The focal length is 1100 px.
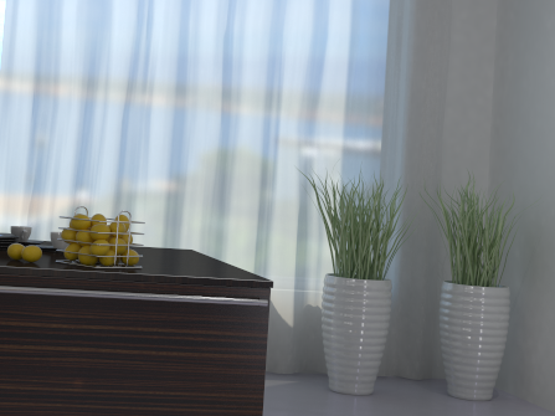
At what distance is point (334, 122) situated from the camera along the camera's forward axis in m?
6.91

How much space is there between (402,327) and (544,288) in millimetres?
977

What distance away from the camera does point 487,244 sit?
652cm

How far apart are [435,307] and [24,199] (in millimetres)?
2669

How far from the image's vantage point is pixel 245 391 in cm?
328

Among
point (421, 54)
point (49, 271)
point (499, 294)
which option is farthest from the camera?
point (421, 54)

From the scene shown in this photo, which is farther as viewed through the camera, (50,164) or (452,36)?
(452,36)

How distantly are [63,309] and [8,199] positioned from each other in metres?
3.42

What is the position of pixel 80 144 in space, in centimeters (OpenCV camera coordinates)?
(-117, -37, 647)

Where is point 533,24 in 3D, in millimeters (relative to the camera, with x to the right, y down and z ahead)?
(1549, -1120, 6779)

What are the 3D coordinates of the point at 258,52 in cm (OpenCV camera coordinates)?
(-11, -95, 675)

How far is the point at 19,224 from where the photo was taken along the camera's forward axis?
640 centimetres

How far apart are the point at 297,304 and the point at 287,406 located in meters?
1.07

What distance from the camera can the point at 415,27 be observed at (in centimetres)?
708

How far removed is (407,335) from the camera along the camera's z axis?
7087mm

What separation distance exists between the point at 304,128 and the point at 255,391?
3.70m

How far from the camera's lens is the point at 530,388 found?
21.8ft

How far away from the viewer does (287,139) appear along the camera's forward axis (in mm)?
6839

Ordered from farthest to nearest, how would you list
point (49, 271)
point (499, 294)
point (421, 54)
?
1. point (421, 54)
2. point (499, 294)
3. point (49, 271)

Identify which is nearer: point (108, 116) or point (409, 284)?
point (108, 116)

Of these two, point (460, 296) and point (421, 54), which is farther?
point (421, 54)

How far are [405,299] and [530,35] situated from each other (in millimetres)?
1810

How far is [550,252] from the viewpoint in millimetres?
6482
